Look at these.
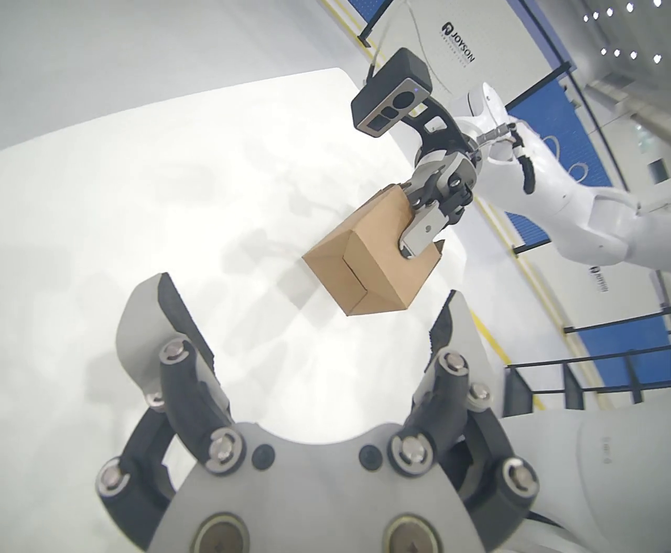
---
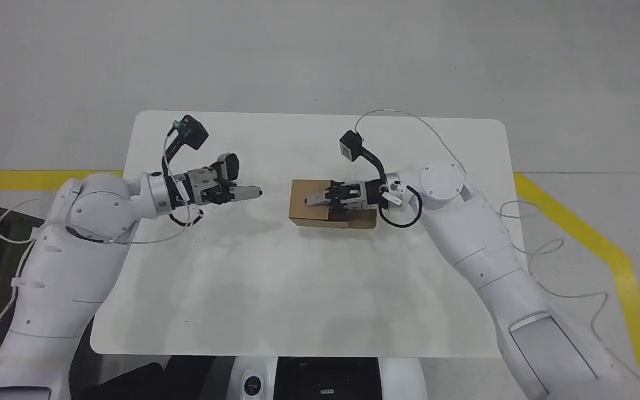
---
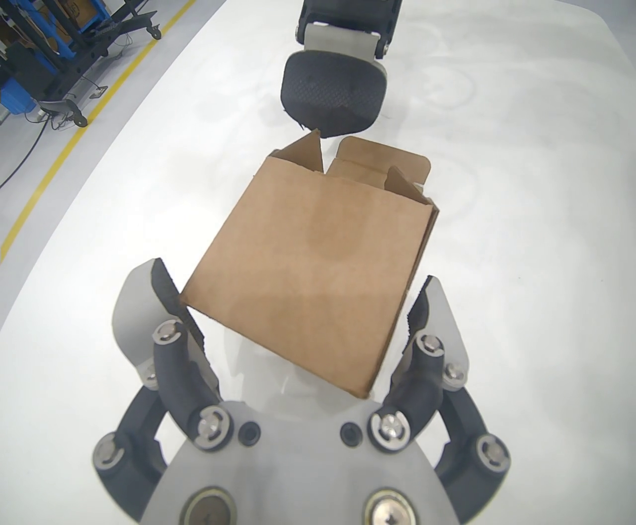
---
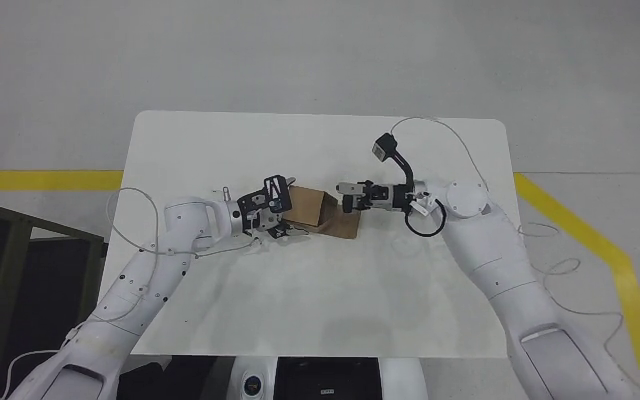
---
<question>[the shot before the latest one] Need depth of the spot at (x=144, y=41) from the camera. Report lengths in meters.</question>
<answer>1.74 m</answer>
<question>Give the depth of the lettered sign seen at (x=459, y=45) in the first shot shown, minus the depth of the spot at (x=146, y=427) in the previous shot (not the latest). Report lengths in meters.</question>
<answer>1.99 m</answer>
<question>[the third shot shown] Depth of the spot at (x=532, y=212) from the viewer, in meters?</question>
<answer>0.17 m</answer>
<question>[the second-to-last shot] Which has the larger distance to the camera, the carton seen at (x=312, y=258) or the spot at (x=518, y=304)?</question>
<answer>The spot at (x=518, y=304)</answer>
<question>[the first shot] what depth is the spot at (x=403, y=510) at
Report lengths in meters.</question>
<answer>0.05 m</answer>
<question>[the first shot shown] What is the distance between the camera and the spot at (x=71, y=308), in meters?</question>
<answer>0.19 m</answer>
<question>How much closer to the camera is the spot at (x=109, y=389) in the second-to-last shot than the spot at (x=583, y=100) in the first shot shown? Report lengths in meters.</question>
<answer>1.74 m</answer>
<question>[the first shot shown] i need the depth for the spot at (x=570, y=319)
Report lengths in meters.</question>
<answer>2.86 m</answer>
